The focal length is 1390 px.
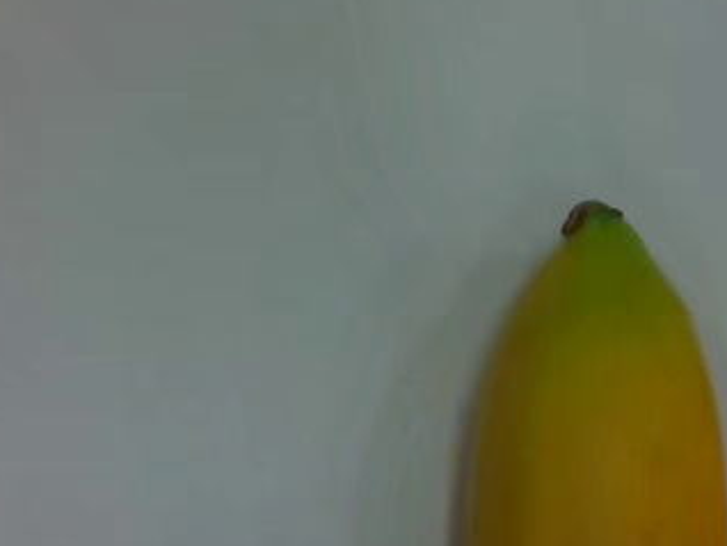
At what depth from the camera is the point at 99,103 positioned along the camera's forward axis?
23.8cm

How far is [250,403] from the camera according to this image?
223 mm

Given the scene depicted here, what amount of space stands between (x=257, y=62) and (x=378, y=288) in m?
0.046

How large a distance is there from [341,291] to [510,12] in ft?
0.202

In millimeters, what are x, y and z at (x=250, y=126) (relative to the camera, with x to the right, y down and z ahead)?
(-20, -25, 240)

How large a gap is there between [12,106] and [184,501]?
0.242ft

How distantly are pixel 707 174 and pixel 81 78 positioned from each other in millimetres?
110

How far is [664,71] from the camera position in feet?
0.821

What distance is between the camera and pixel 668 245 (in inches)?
9.41

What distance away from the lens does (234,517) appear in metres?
0.217

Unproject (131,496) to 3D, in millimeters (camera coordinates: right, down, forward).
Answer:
(-36, 35, 216)

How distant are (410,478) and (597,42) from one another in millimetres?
87

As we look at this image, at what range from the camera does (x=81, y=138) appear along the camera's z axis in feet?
0.773

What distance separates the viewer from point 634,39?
0.252m

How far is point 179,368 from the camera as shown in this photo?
0.224m

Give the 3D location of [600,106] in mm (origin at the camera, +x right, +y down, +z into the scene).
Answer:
(42, -29, 247)

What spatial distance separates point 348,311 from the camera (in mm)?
230
